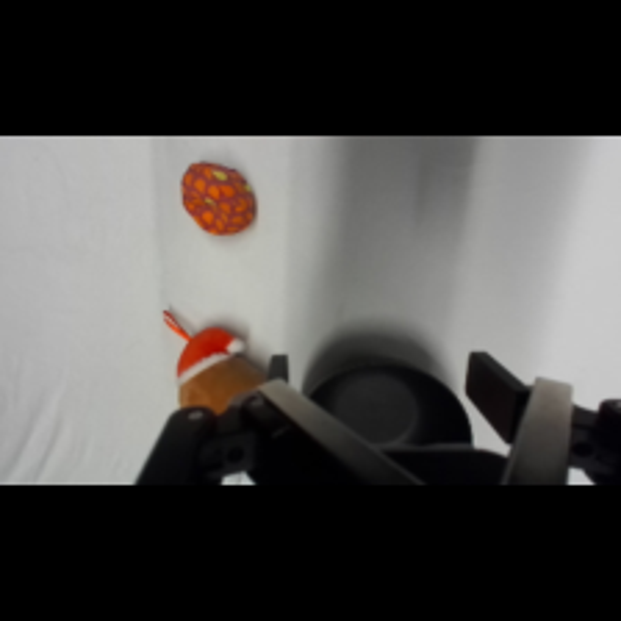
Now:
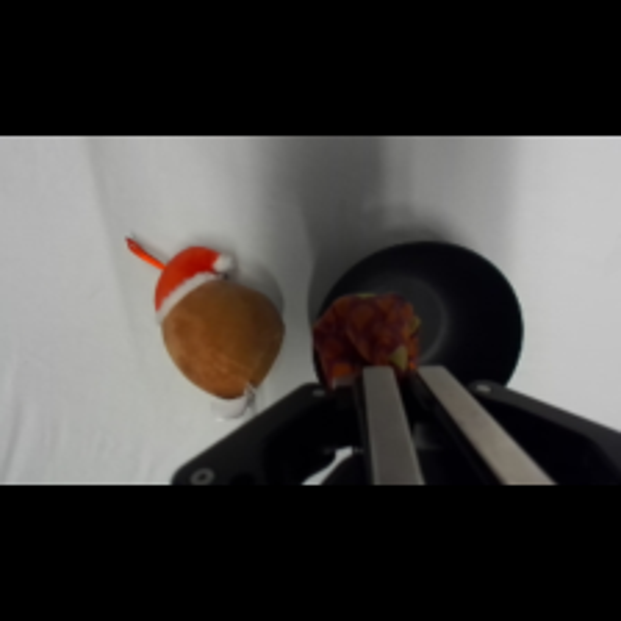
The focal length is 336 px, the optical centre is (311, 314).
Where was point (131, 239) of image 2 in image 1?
[168, 312]
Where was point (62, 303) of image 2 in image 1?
[107, 350]
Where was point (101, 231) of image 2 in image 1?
[146, 301]
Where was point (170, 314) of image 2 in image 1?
[186, 384]
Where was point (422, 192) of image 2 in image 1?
[408, 309]
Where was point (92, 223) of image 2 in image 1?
[141, 294]
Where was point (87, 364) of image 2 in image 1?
[117, 399]
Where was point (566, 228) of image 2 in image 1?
[533, 357]
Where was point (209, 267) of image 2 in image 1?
[223, 349]
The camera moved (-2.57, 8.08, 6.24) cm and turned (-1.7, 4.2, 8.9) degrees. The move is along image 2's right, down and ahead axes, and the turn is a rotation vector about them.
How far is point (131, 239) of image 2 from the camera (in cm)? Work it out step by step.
Same point in image 1: (168, 312)
Lens distortion: small
With the camera's turn undone = (168, 312) rotated by (1.7, -4.2, -8.9) degrees = (139, 327)
Parallax in y = 327 - 239 = 88 px
Pixels from centre = 327 - 314 = 13 px
Depth = (focal length × move down - pixels from centre × move ahead) / parallax = (336 × 8.08 - 13 × 6.24) / 88 = (2714.88 - 81.12) / 88 = 2633.76 / 88 = 29.9 cm
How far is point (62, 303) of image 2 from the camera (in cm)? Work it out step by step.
Same point in image 1: (107, 350)
Lens distortion: small
With the camera's turn undone = (107, 350) rotated by (1.7, -4.2, -8.9) degrees = (81, 376)
Parallax in y = 376 - 303 = 73 px
Pixels from centre = 376 - 314 = 62 px
Depth = (focal length × move down - pixels from centre × move ahead) / parallax = (336 × 8.08 - 62 × 6.24) / 73 = (2714.88 - 386.88) / 73 = 2328 / 73 = 31.9 cm
